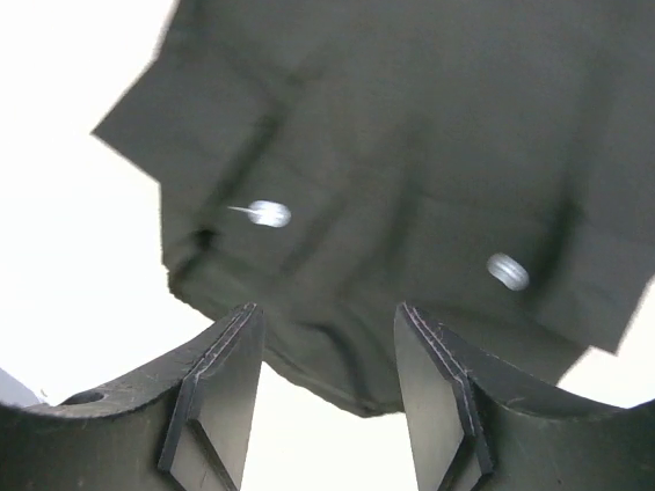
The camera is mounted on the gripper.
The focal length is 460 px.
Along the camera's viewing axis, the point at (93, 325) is 289 mm out.
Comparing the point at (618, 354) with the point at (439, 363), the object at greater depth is the point at (618, 354).
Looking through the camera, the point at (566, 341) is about 221 mm away.
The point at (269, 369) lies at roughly 269 mm from the camera.
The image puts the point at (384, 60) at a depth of 204 mm.
